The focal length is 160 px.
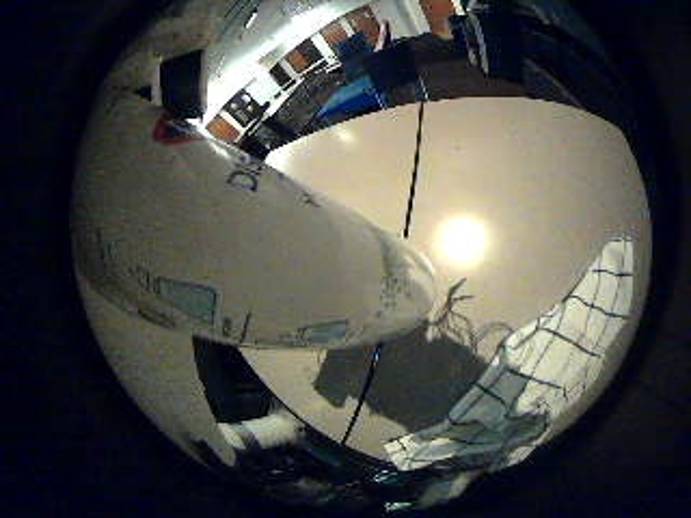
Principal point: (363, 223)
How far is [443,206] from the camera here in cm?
25.6

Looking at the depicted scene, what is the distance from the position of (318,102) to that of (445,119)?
3882 millimetres

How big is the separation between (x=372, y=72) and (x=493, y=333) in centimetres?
160.3

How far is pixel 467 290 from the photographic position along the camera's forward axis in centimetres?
18.7

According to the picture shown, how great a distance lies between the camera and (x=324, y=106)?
1.598 meters

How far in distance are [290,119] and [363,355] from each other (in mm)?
3992

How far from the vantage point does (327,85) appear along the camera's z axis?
348.3cm

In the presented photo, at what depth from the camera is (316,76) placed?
3.257 metres

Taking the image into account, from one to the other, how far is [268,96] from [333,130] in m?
5.290

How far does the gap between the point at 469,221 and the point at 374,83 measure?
4.788 feet

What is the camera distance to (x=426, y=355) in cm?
17.0

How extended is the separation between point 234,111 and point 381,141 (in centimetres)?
566.9

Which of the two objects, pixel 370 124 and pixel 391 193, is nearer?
pixel 391 193

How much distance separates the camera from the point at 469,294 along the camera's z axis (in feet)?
0.602

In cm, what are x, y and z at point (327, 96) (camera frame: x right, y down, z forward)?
(-89.8, -276.0, 306.4)

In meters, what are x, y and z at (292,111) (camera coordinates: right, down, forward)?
(-1.736, -2.507, 3.154)

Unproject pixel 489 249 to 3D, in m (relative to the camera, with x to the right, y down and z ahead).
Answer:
(0.174, 0.044, 0.196)

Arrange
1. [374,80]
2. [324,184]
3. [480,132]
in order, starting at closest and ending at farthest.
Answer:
[480,132] < [324,184] < [374,80]

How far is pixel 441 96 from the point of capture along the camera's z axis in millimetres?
1530

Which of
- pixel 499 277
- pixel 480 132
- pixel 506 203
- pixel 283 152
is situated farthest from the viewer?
pixel 283 152

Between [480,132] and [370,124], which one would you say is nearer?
[480,132]

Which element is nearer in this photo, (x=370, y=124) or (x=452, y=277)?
(x=452, y=277)

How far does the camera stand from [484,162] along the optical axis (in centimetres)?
25.3
